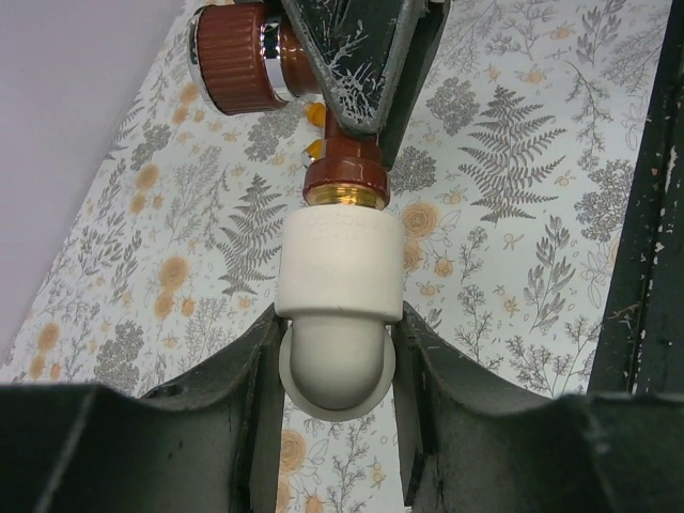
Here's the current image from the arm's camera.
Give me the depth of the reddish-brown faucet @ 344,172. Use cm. Roughly 12.4 cm.
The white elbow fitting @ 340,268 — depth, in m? It's roughly 0.112 m from the lens.
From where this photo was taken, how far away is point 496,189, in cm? Point 496,189 sits about 40.9 cm away.
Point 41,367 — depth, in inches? The camera is 22.1 in from point 41,367.
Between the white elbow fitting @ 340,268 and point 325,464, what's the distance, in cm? Looks like 33.3 cm.
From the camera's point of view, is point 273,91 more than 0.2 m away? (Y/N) N
